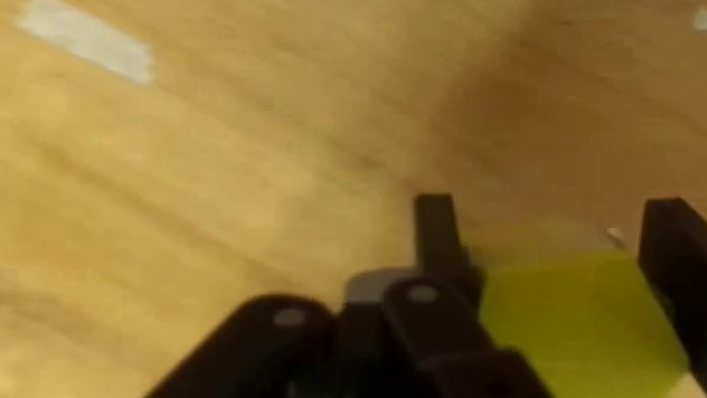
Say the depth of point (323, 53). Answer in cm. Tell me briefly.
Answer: In camera coordinates, point (323, 53) has a depth of 25.7 cm.
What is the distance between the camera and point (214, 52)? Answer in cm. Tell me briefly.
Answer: The camera's distance to point (214, 52) comes out to 26.1 cm.
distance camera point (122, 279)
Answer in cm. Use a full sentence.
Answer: From the look of it, point (122, 279) is 28.6 cm from the camera.
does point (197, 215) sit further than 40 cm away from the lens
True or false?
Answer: false
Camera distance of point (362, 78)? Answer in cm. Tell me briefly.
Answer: Point (362, 78) lies at roughly 25.8 cm from the camera.
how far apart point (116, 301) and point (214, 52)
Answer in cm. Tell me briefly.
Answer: Point (116, 301) and point (214, 52) are 8.9 cm apart.
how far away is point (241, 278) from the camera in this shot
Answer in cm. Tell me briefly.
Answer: Point (241, 278) is at a depth of 28.0 cm.
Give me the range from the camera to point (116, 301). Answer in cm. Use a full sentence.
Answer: The estimated depth of point (116, 301) from the camera is 28.8 cm.
